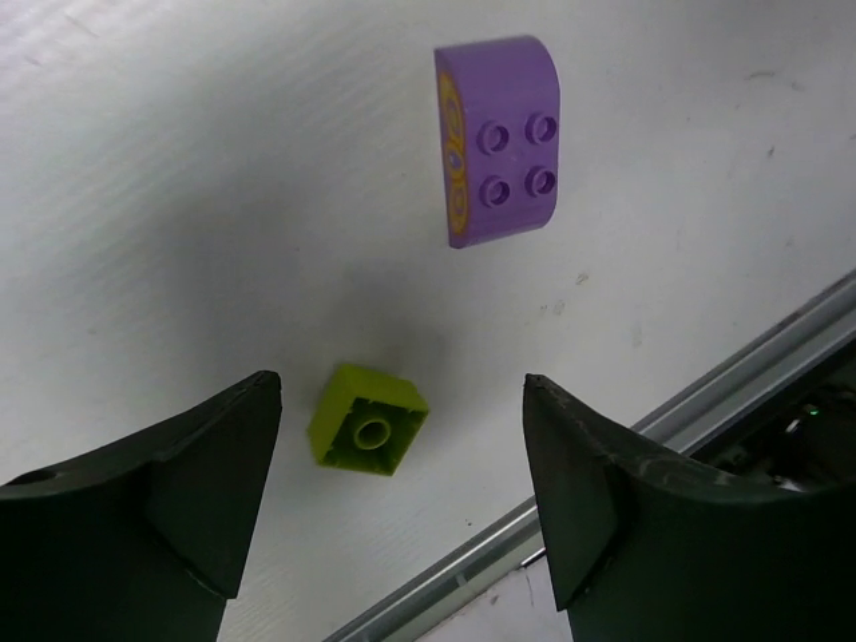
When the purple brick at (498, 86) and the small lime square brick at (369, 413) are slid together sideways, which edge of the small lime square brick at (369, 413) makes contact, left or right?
right
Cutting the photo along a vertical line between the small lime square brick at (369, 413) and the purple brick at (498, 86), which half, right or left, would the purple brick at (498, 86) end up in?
right
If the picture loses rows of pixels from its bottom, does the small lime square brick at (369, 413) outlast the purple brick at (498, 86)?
no
